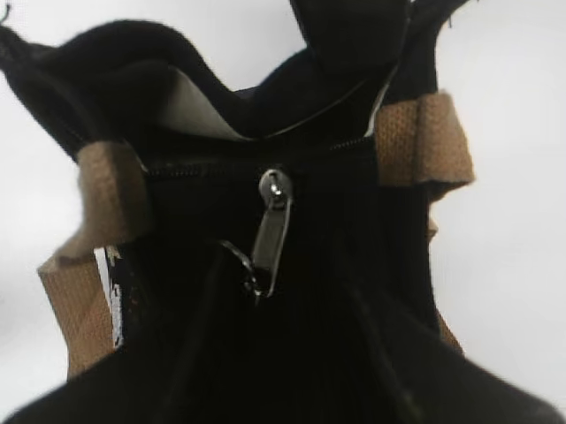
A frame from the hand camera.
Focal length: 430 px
Estimate the real-world distance between the surface at x=549, y=389 and the surface at x=461, y=208. Measure in inches.
Answer:
6.1 in.
camera to the surface at x=531, y=156 distance pls
Measure in inches.
Answer:
14.4 in.
what is distance of the surface at x=523, y=298 to the camera
Measure in inches.
Answer:
13.5 in.
I need the actual distance from the surface at x=256, y=31 to the surface at x=341, y=344, not the on-screen one. Measure in inches.
Answer:
11.3 in.
camera to the surface at x=256, y=31 distance pls
Measure in inches.
Answer:
13.1 in.
Give me the depth of the surface at x=549, y=389. Measure in inches.
Answer:
13.2 in.
Distance of the surface at x=27, y=384 from the lens, in inches?
Answer:
10.5 in.
